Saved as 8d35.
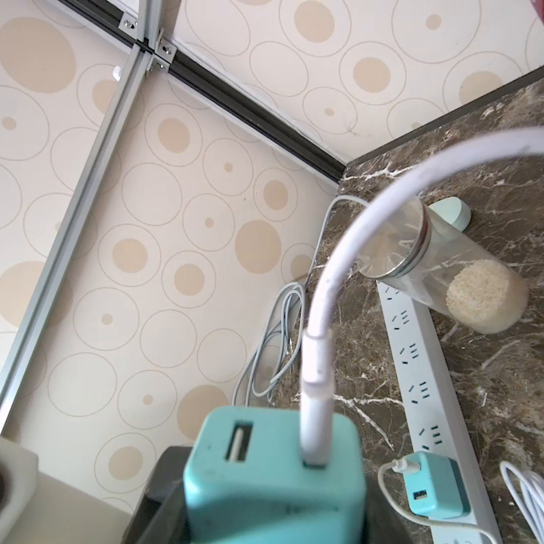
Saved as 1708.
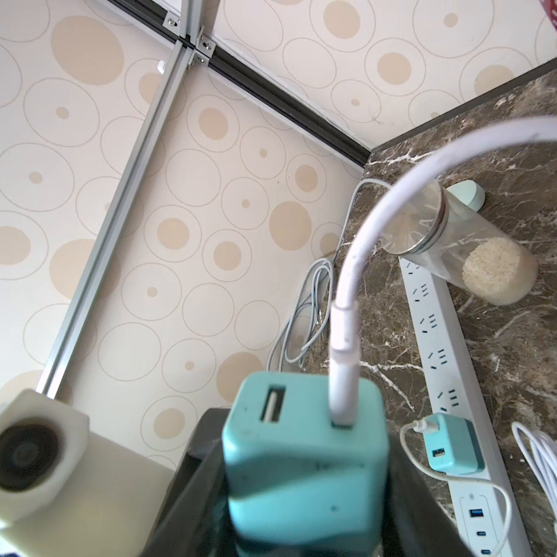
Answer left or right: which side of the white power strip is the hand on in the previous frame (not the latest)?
Left.

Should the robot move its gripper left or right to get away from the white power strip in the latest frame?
Left.

